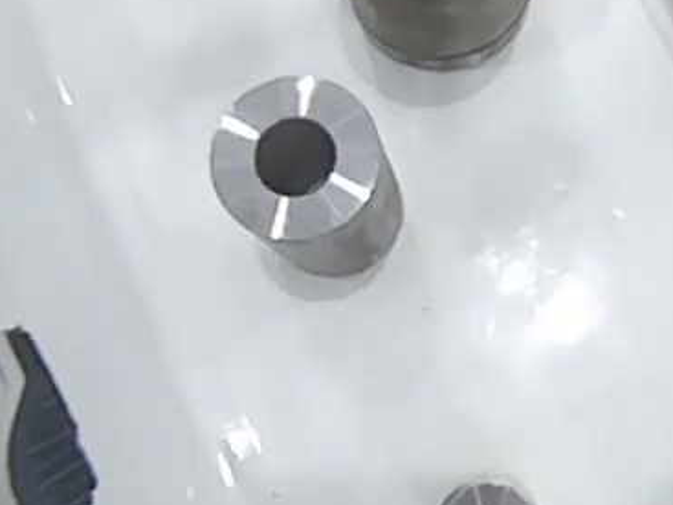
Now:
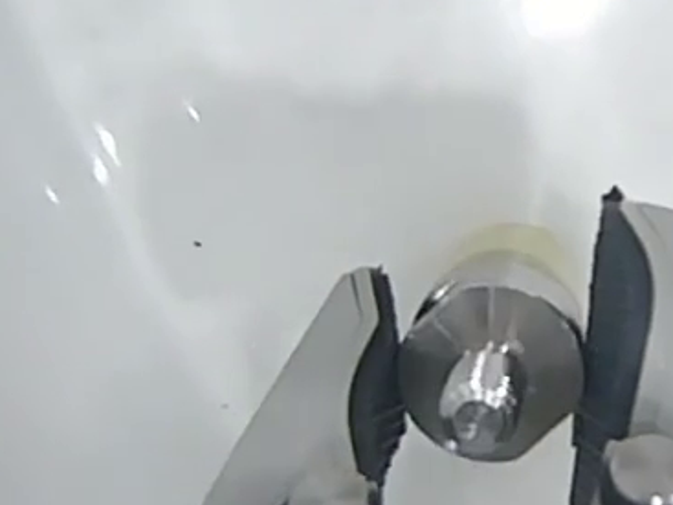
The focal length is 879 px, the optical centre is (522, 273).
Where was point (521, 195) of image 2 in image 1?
[492, 448]
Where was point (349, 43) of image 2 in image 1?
[376, 356]
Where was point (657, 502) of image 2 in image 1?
moved
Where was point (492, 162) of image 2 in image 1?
[471, 427]
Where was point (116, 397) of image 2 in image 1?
out of view
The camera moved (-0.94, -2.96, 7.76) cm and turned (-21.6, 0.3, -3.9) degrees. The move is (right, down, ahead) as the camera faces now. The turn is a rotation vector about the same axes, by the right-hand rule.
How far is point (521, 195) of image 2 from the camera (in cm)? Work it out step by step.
In image 1: (492, 448)
Lens distortion: small
Corrected for the turn = (492, 448) rotated by (21.6, -0.3, 3.9) degrees = (487, 110)
Disparity in y = 110 - 195 = -85 px
Pixels from centre = 110 - 273 = -163 px
Depth = (focal length * move down - pixels from centre * move ahead) / disparity = (879 * (-2.96) - (-163) * 7.76) / (-85) = (-2601.84 - (-1264.88)) / (-85) = -1336.96 / (-85) = 15.7 cm
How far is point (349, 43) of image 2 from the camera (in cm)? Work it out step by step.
In image 1: (376, 356)
Lens distortion: small
Corrected for the turn = (376, 356) rotated by (21.6, -0.3, 3.9) degrees = (372, 7)
Disparity in y = 7 - 43 = -36 px
Pixels from centre = 7 - 273 = -266 px
Depth = (focal length * move down - pixels from centre * move ahead) / disparity = (879 * (-2.96) - (-266) * 7.76) / (-36) = (-2601.84 - (-2064.16)) / (-36) = -537.68 / (-36) = 14.9 cm
